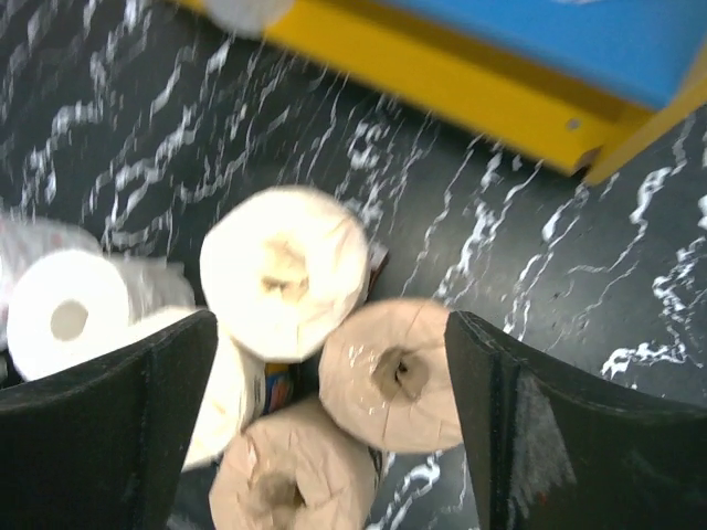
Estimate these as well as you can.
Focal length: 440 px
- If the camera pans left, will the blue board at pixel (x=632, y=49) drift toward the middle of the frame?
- No.
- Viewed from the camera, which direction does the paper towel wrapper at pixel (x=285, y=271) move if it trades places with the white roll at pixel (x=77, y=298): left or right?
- Left.
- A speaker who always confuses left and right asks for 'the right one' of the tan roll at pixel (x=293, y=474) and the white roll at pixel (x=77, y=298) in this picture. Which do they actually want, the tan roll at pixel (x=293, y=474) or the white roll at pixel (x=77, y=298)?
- The white roll.
